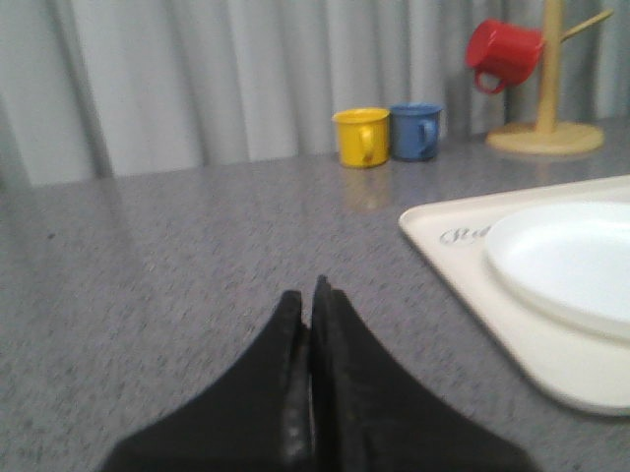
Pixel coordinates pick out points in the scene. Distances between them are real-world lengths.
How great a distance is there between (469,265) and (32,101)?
0.605 metres

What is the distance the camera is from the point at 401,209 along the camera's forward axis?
1.654 ft

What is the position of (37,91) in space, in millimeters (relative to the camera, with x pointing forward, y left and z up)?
(656, 374, 165)

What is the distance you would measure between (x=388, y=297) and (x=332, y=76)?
45.0cm

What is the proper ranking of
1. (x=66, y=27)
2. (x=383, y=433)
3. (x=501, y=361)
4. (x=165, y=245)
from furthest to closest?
(x=66, y=27)
(x=165, y=245)
(x=501, y=361)
(x=383, y=433)

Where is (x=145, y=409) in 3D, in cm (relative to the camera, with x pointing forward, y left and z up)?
(27.0, 9.5, -10.8)

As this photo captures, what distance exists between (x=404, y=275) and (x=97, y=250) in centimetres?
29.9

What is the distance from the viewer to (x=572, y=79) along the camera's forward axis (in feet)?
2.530

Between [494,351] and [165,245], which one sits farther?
[165,245]

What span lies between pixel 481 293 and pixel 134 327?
0.814 ft

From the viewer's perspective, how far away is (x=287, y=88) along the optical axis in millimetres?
712

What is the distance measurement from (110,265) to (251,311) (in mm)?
169

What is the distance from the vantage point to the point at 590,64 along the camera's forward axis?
772mm

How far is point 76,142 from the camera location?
27.29 inches

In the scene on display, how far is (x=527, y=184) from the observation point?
542 mm

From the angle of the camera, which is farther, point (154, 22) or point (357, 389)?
point (154, 22)

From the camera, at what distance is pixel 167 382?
28.9 cm

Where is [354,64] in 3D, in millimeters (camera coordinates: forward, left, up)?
(707, -57, 219)

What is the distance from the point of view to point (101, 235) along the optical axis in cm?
50.9

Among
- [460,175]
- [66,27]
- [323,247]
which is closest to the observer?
[323,247]

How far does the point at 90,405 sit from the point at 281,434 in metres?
0.262

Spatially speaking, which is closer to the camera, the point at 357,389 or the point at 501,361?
the point at 357,389

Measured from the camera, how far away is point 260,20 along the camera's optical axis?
671mm
